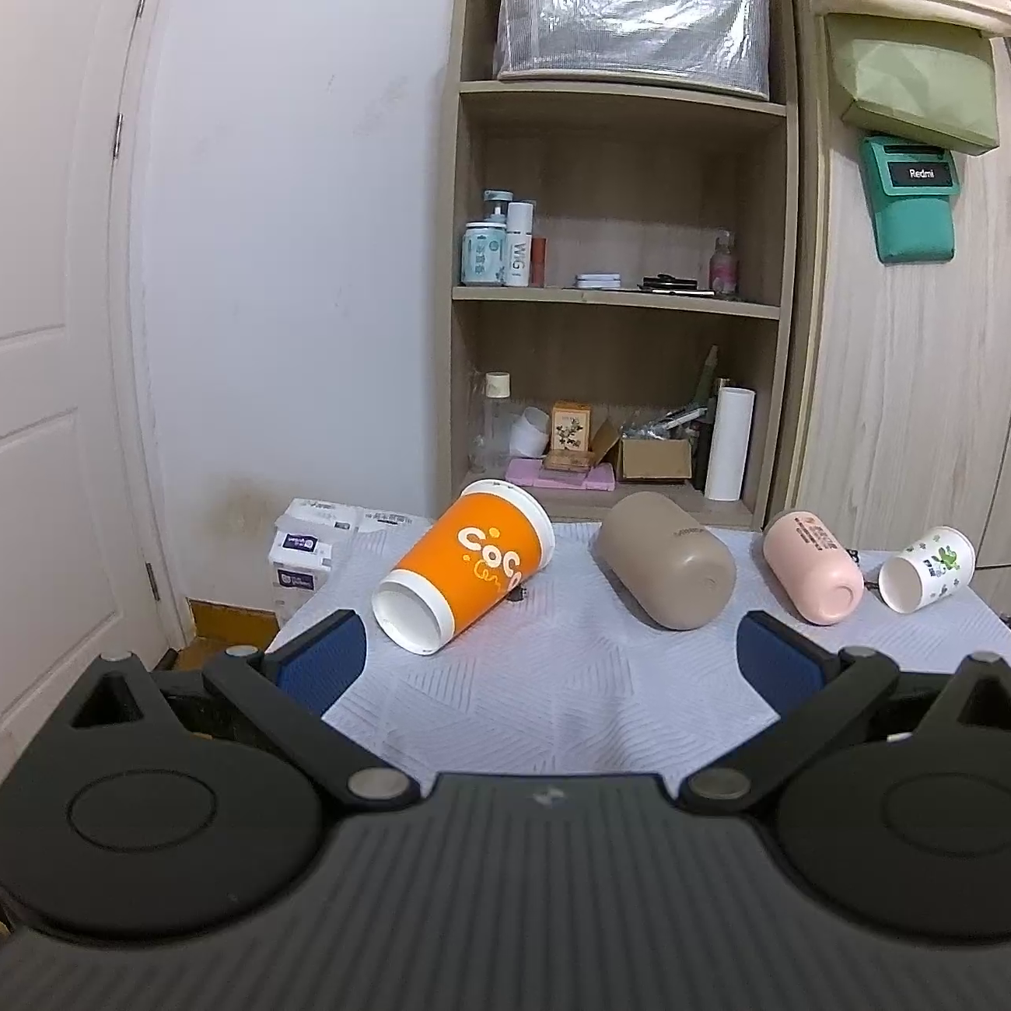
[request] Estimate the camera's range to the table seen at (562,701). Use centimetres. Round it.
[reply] About 34 centimetres.
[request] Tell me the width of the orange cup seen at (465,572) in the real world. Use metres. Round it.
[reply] 0.07 metres
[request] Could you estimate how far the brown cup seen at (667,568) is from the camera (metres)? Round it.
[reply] Around 0.39 metres.
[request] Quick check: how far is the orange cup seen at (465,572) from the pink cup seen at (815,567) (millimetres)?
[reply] I'd say 265 millimetres.
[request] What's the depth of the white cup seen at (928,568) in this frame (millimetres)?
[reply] 415 millimetres.
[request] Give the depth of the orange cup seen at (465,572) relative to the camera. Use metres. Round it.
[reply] 0.38 metres or so.
